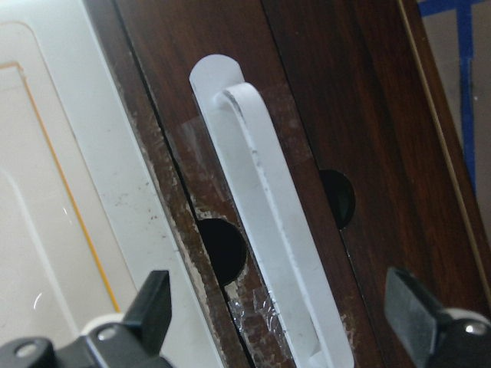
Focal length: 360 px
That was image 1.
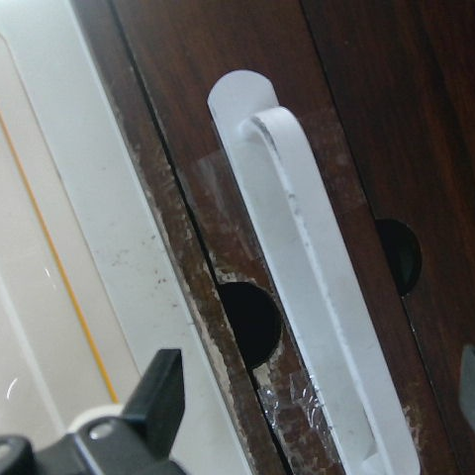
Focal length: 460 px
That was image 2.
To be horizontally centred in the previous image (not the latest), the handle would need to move left.
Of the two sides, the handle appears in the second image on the right.
